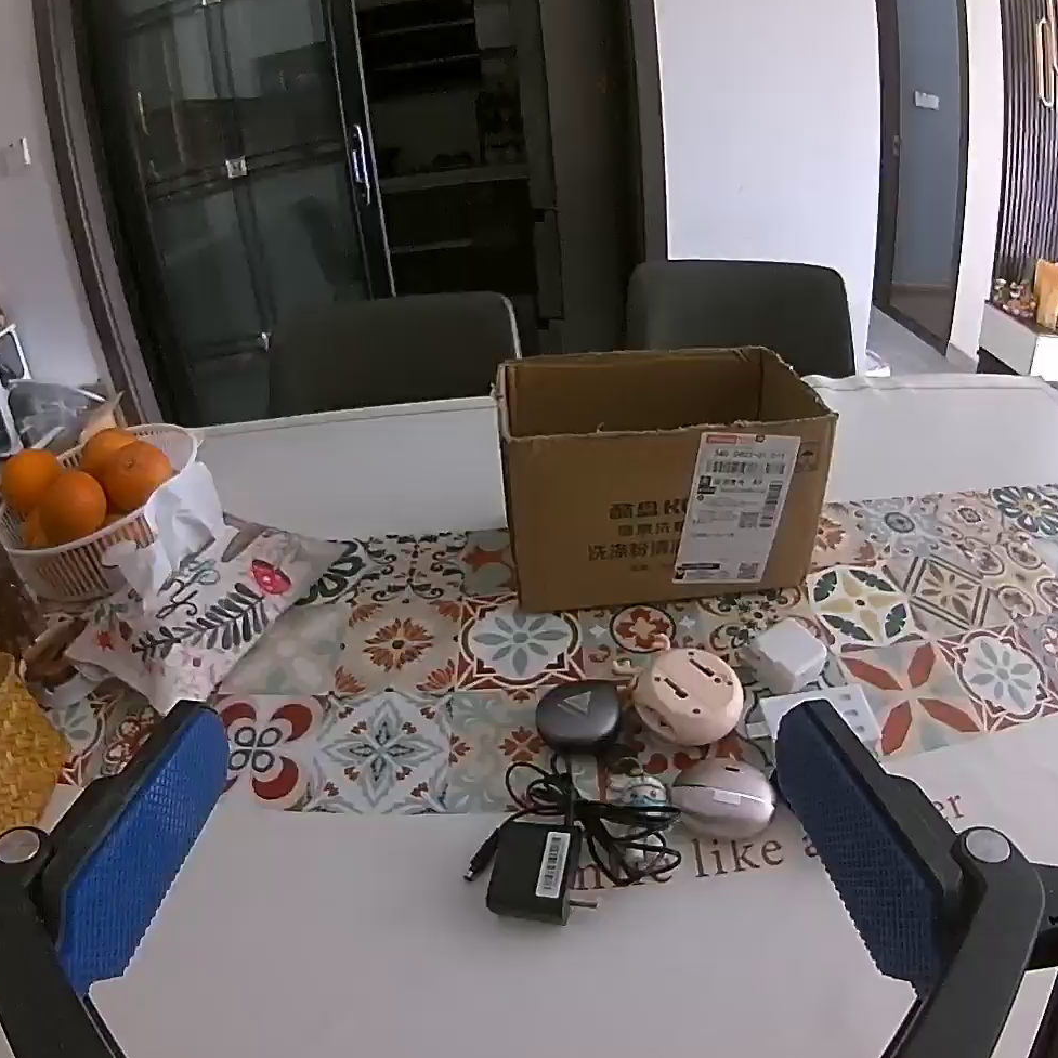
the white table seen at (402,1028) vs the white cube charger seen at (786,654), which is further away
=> the white cube charger
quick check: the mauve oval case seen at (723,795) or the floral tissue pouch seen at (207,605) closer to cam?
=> the mauve oval case
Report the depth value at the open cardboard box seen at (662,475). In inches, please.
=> approximately 17.4 in
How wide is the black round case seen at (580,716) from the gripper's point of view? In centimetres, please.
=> approximately 5.7 cm
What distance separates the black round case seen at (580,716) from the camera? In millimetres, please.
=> approximately 401 mm
